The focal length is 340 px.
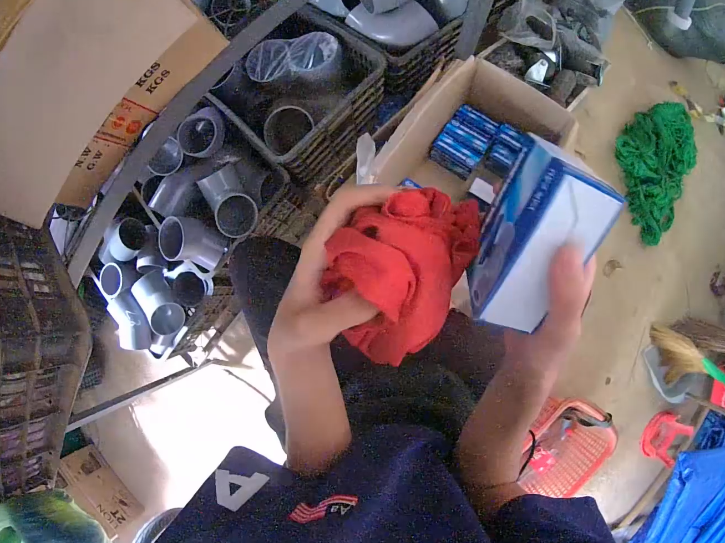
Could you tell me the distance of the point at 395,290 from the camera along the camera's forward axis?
0.592 ft

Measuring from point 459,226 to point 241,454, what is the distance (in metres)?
0.328

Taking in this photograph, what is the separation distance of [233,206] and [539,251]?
0.681 meters

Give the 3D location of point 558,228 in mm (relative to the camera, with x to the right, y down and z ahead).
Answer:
(93, -20, 143)

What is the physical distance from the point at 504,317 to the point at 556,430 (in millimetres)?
1101

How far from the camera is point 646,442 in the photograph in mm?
899

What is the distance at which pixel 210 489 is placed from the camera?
0.253 meters

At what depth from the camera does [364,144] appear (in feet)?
2.364

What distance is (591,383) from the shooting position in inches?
39.04

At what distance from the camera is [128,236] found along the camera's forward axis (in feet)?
2.196

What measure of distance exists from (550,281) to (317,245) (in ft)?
0.443

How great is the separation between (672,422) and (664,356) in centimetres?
31.3

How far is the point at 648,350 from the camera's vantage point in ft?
3.096

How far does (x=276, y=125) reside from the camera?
2.383ft

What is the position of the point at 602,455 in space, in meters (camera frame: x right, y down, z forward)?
(0.756, 0.605, 0.778)

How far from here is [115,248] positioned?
760mm

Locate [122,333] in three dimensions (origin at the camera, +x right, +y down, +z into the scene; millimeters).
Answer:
(-619, 158, 708)
